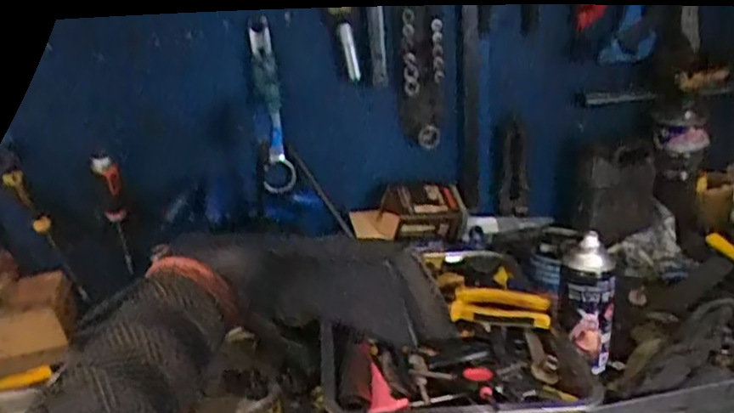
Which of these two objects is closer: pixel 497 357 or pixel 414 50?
pixel 497 357

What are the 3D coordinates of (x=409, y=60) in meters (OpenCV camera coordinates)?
(0.064, -0.217, 1.018)

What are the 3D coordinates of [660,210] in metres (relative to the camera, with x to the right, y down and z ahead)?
(0.534, 0.007, 1.241)

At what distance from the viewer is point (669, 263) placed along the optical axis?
1.107 metres

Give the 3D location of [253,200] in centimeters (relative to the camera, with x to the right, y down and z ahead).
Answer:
(-17.5, -0.9, 105.3)

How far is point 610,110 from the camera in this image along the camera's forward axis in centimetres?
119.1

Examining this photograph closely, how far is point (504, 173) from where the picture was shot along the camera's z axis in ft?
3.627

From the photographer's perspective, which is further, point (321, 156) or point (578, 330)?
point (321, 156)

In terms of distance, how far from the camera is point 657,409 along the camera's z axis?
0.825 meters

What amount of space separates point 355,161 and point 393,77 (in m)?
0.149

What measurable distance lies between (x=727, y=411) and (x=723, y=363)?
6.0 centimetres

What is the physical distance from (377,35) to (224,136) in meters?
0.272

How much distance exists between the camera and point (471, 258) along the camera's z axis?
1.031 metres

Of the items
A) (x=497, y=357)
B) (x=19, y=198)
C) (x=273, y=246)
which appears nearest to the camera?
(x=497, y=357)

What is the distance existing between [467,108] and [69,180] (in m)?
0.604

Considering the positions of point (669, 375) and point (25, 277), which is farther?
point (25, 277)

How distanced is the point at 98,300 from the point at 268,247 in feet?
0.861

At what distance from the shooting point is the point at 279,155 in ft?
3.338

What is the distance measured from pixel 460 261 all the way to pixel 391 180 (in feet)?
0.540

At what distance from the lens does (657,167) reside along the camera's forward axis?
3.609 ft

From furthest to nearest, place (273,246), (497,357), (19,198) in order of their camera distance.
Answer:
(273,246) > (19,198) > (497,357)

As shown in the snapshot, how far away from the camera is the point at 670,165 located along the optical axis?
43.27 inches
